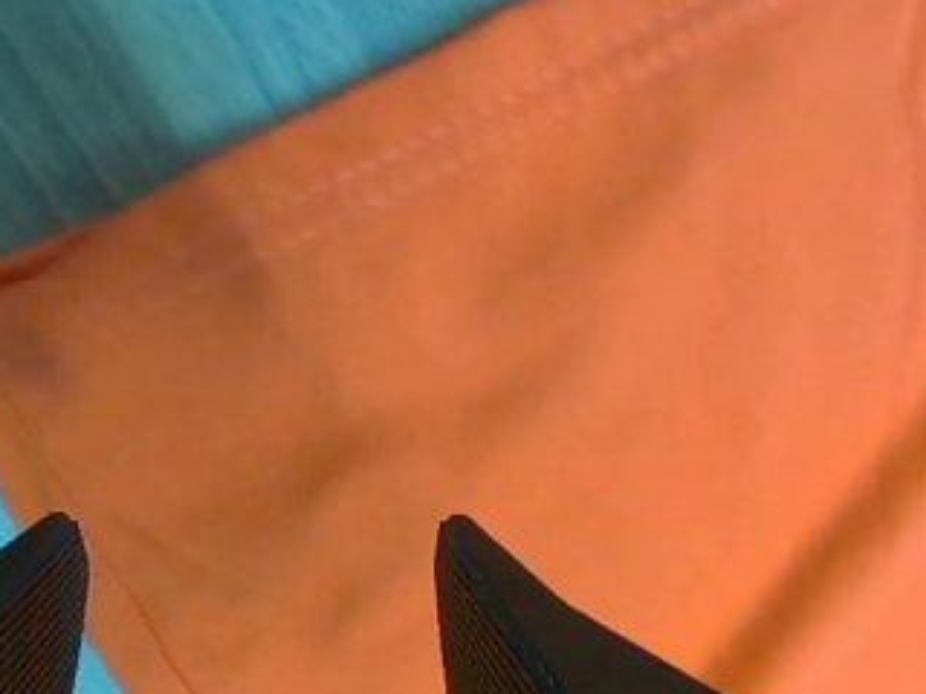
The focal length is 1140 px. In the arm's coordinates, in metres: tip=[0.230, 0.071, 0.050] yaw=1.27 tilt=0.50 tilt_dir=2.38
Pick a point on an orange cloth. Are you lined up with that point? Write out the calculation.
Orange cloth: at (771, 273)
Spot straight below the gripper: (207, 402)
Gap right in the picture ≈ 0.098 m
Gap up in the picture ≈ 0.015 m
Picture right, in the arm's axes = (cos(yaw), sin(yaw)) = (cos(1.27), sin(1.27)) = (0.296, 0.955)
Picture up, in the arm's axes = (-sin(yaw), cos(yaw)) = (-0.955, 0.296)
Move = gap right * picture right + gap up * picture up = 0.098 * (0.296, 0.955) + 0.015 * (-0.955, 0.296) = (0.015, 0.098) m
Target = tip + move = (0.230, 0.071) + (0.015, 0.098) = (0.245, 0.169) m
Length of the move = sqrt(0.015^2 + 0.098^2) = 0.099 m
Lined up (within 0.02 m)? 0.099 >= 0.02, so no
